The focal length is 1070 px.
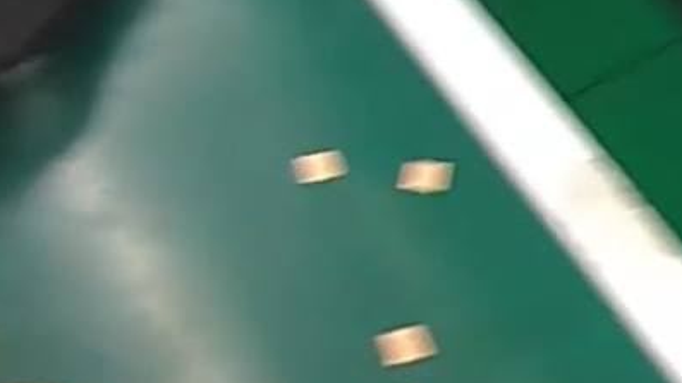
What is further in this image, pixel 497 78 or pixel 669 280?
pixel 497 78

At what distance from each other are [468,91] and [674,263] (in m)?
0.136

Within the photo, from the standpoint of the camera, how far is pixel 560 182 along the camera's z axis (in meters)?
0.539

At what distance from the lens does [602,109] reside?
572 millimetres

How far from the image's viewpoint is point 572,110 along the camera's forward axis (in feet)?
1.865

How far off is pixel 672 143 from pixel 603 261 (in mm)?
89

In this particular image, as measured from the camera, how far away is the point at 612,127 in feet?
1.859

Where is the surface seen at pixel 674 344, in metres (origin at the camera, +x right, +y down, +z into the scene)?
(0.155, 0.071, 0.495)

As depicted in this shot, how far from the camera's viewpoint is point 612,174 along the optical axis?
1.790ft

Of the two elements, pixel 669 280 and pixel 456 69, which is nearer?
pixel 669 280

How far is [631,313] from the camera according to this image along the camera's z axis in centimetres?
50.4

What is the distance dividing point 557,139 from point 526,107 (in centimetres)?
2.4

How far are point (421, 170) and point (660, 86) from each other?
147 millimetres

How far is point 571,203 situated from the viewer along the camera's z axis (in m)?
0.534

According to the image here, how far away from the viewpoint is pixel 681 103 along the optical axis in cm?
57.7

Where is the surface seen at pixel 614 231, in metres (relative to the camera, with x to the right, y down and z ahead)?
(0.135, 0.020, 0.526)

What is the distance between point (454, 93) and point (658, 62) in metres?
0.123

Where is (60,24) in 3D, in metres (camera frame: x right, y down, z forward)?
(-0.150, -0.089, 0.579)

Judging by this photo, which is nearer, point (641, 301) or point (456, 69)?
point (641, 301)

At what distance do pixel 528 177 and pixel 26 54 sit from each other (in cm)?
26.8

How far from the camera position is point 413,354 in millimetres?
492
